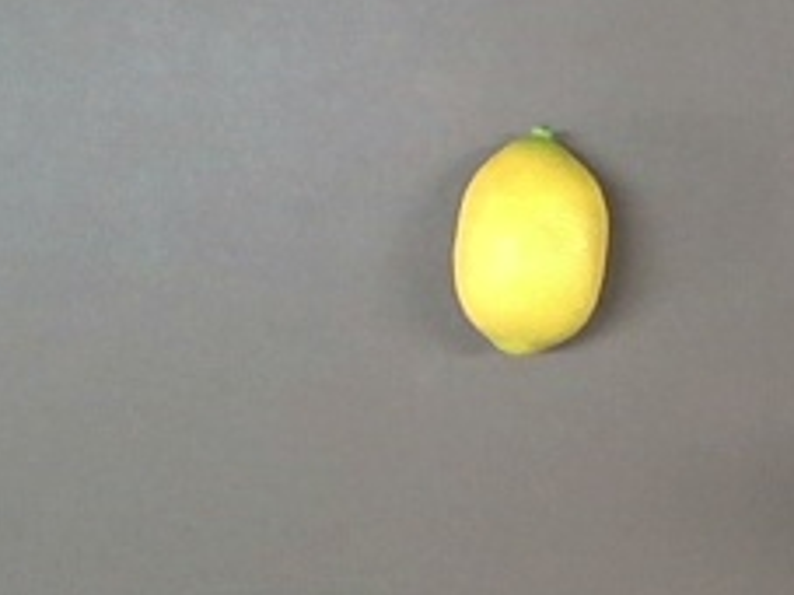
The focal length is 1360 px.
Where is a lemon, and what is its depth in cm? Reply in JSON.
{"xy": [536, 218], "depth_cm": 53.6}
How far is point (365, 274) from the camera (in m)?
0.59
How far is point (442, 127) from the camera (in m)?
0.59
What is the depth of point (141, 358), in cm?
59.7
